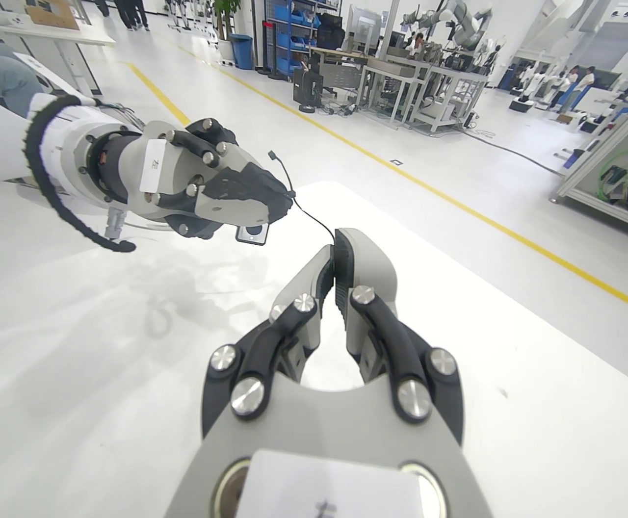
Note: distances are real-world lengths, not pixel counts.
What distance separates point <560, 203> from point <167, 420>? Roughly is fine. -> Roughly 3.5 meters.
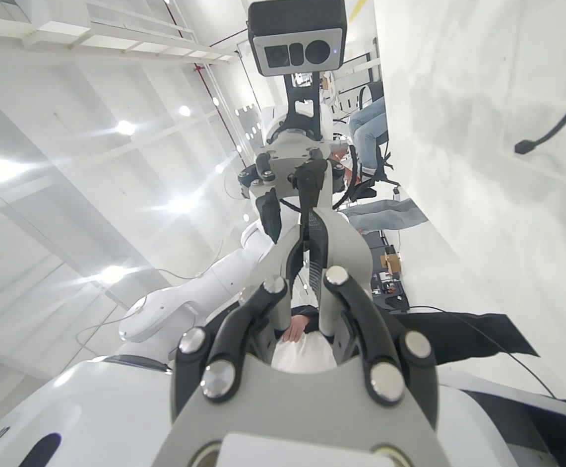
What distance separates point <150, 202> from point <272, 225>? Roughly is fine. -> Roughly 5.4 meters.
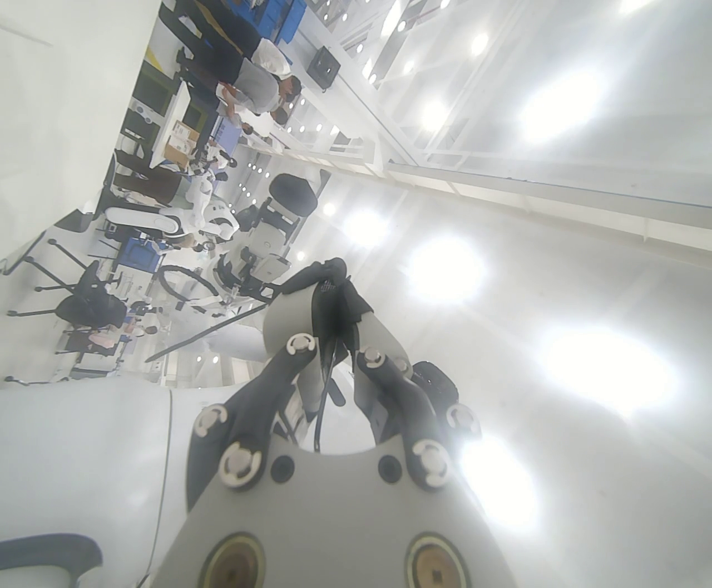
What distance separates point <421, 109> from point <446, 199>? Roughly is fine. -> Roughly 1.7 meters.
